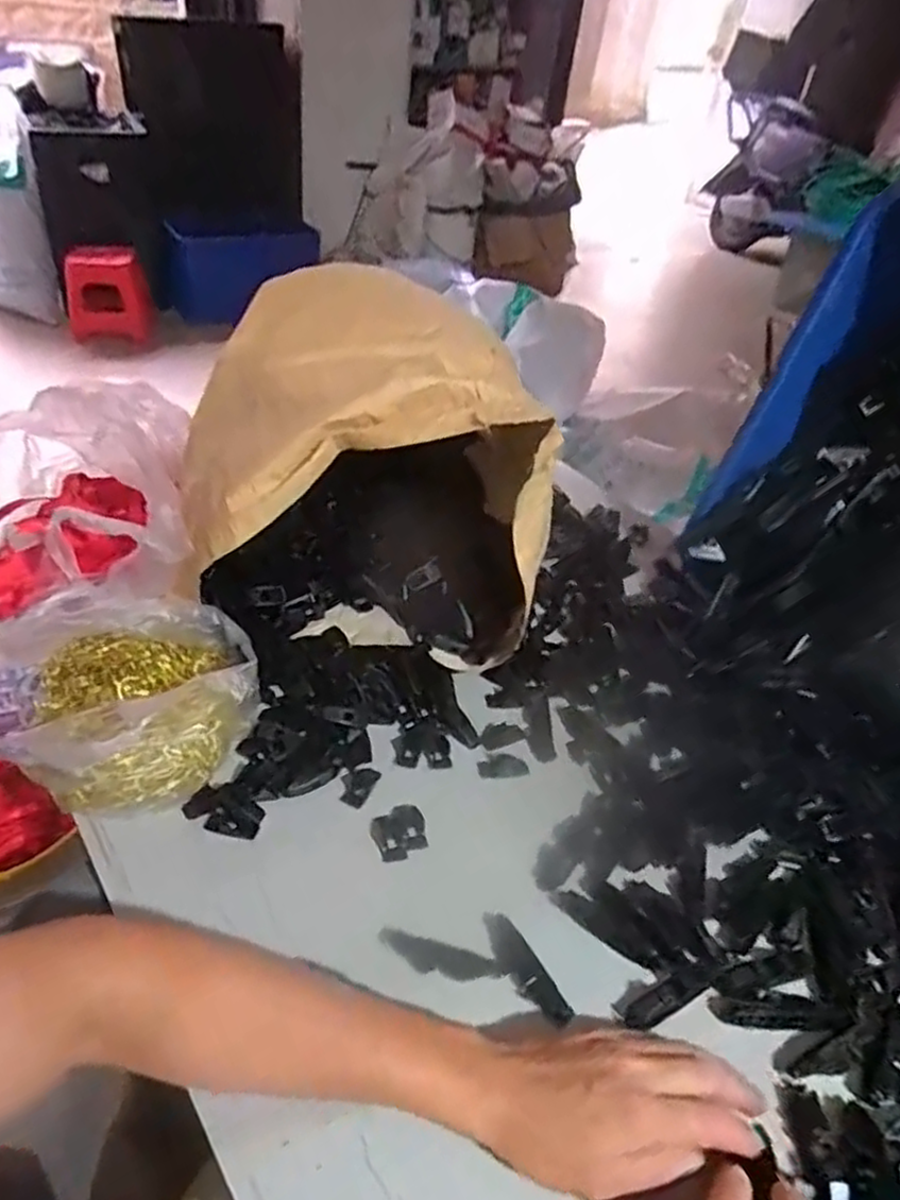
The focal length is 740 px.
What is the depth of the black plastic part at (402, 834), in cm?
60.4
